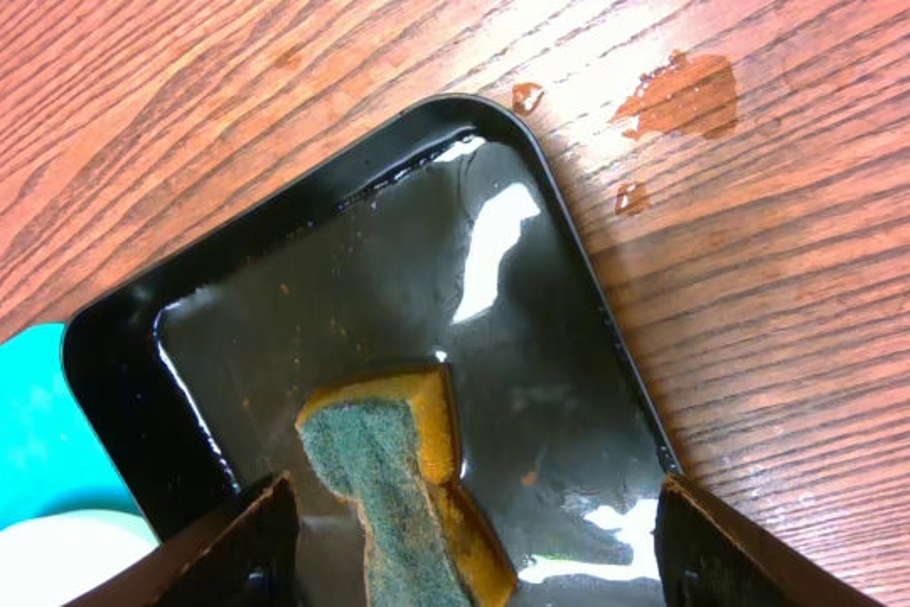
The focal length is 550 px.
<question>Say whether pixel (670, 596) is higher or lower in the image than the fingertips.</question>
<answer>lower</answer>
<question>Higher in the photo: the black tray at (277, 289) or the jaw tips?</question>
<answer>the black tray at (277, 289)</answer>
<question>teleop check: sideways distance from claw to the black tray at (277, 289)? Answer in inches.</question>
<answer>3.0 in left</answer>
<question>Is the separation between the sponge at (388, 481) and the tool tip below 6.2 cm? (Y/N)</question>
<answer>N</answer>
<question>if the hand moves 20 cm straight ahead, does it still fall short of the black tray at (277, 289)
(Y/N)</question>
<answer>N</answer>
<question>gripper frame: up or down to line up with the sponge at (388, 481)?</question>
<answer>down</answer>
